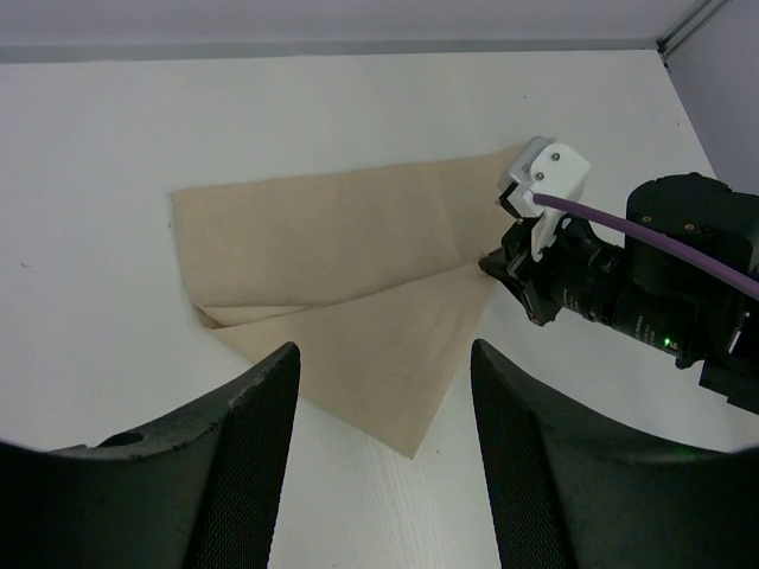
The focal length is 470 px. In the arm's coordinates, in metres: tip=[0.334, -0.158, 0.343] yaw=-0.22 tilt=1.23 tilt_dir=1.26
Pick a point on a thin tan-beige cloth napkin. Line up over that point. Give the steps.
Thin tan-beige cloth napkin: at (351, 266)
Going straight down, the gripper lands at: (299, 415)
Error right in the picture ≈ 0.048 m
Error up in the picture ≈ 0.158 m
Picture right, in the arm's axes = (cos(yaw), sin(yaw)) = (cos(-0.22), sin(-0.22)) = (0.976, -0.218)
Picture up, in the arm's axes = (-sin(yaw), cos(yaw)) = (0.218, 0.976)
Move = error right · picture right + error up · picture up = 0.048 · (0.976, -0.218) + 0.158 · (0.218, 0.976) = (0.081, 0.144) m
Target = tip + move = (0.334, -0.158) + (0.081, 0.144) = (0.415, -0.014) m
Length of the move = √(0.081² + 0.144²) = 0.165 m
Lined up to begin with (within 0.02 m)? 0.165 ≥ 0.02, so no
